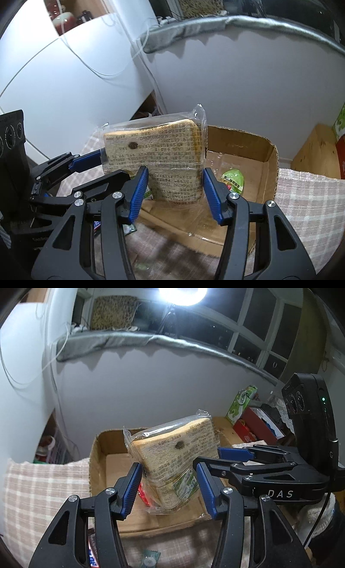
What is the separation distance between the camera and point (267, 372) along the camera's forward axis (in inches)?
60.10

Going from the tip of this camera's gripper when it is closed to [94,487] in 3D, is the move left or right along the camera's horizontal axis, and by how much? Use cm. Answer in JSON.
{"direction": "left", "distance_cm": 10.3}

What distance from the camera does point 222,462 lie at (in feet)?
0.379

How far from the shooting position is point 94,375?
45.6 centimetres

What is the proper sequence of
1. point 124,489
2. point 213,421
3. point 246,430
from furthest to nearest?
1. point 213,421
2. point 246,430
3. point 124,489

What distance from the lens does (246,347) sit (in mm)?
1294

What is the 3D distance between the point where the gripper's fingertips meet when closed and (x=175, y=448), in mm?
20

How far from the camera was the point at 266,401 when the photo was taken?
0.988m

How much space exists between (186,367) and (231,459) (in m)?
0.533

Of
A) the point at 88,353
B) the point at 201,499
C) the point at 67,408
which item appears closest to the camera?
the point at 201,499

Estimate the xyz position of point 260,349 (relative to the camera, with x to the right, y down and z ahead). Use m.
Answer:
(1.342, -1.225, 1.348)

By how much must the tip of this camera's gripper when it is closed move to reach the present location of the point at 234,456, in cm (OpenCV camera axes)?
(8.6, -0.1, 3.0)

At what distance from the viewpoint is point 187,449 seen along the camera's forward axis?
0.133m

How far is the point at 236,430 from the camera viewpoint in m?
0.822

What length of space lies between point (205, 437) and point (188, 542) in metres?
0.175

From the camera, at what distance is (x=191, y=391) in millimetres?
682

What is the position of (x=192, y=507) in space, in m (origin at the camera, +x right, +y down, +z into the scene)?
(0.039, 0.133, 0.203)

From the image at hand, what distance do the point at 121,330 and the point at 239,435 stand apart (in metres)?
0.990

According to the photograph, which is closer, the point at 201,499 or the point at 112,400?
the point at 201,499

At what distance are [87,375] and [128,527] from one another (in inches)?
22.03

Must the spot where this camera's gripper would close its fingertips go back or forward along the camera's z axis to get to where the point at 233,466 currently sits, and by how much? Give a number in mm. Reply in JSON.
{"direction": "back", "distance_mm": 31}

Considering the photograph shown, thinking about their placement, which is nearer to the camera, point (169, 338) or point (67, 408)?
point (169, 338)

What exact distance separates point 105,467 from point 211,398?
710 mm

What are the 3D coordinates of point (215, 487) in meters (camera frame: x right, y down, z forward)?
(0.030, 0.038, 0.080)

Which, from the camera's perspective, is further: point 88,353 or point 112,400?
point 112,400

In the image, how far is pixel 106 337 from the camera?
364 millimetres

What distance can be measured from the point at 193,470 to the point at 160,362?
0.521 metres
